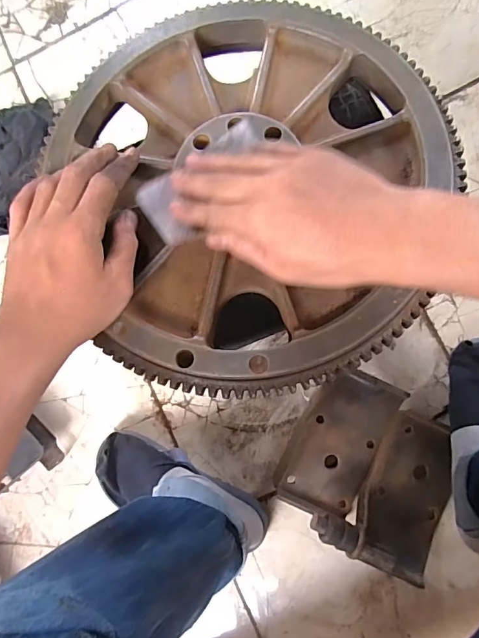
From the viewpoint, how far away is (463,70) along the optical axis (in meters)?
0.649

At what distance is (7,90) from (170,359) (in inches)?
27.30

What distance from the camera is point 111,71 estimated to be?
1.164ft

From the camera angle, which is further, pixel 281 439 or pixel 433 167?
pixel 281 439

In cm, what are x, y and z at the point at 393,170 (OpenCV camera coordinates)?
(11.3, -10.9, 32.6)

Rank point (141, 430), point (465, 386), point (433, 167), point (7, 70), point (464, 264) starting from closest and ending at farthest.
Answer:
point (464, 264) < point (433, 167) < point (465, 386) < point (141, 430) < point (7, 70)

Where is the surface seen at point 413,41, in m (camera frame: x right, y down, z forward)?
(0.258, -0.411, 0.658)

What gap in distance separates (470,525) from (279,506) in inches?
9.71

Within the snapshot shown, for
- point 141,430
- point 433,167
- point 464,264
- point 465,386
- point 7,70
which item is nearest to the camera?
point 464,264

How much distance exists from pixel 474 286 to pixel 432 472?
455 mm

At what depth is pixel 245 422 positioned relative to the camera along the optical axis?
0.645 metres

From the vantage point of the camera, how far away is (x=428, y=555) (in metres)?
0.596

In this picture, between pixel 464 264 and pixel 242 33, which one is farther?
pixel 242 33

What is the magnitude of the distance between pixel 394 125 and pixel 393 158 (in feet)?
0.079

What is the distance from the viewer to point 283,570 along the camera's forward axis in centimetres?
62.6

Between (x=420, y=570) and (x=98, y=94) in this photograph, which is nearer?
(x=98, y=94)

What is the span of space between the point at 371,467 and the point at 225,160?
478mm

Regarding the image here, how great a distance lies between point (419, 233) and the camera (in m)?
0.234

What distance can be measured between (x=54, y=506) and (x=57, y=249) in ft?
1.747

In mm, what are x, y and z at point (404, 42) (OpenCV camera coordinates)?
(247, -412, 661)

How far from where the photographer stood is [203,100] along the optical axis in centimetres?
35.2

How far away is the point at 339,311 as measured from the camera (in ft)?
1.012

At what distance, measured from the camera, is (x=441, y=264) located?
0.757ft
